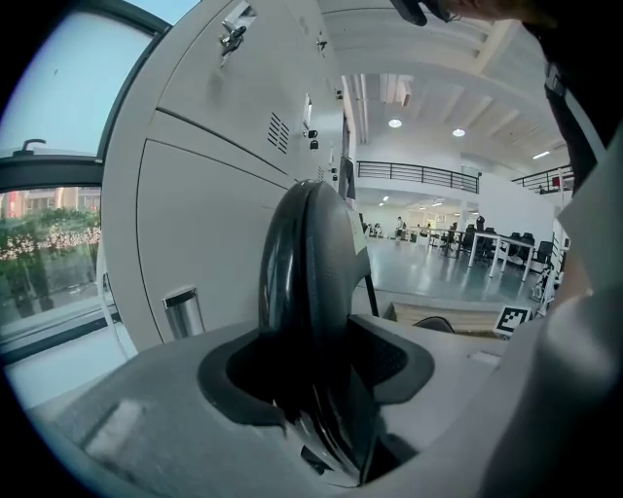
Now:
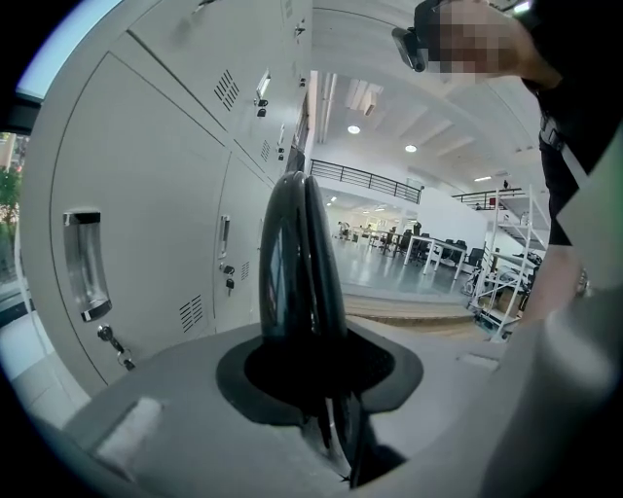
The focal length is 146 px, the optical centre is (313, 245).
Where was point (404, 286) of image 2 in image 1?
[469, 292]
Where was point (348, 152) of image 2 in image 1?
[395, 147]
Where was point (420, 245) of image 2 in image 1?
[484, 243]
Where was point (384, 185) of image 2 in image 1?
[438, 177]
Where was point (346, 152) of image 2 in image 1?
[391, 148]
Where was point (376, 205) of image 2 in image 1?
[432, 200]
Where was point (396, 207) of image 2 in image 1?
[455, 200]
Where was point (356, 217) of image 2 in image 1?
[413, 215]
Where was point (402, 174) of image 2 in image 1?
[455, 162]
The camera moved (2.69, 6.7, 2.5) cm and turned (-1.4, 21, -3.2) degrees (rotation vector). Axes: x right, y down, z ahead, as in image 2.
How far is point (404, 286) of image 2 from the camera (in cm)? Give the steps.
In image 1: (469, 292)
Lens distortion: too large to triangulate
Estimated depth: about 207.9 cm
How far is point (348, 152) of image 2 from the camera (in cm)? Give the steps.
In image 1: (395, 147)
Lens distortion: too large to triangulate
Estimated depth: about 619.3 cm
